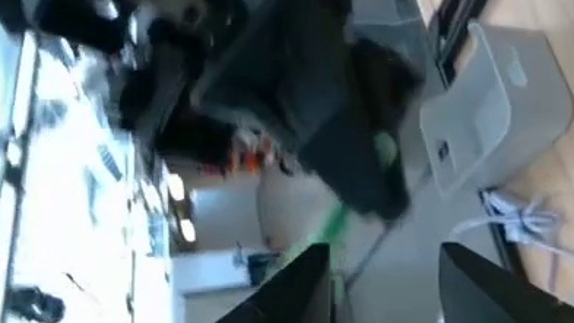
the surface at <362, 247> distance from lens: 173.3 in
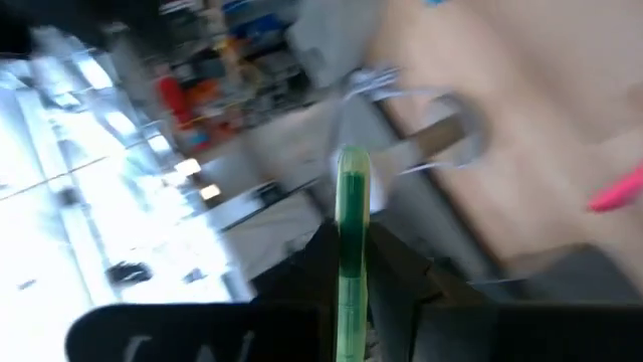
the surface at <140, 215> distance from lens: 141.1 in
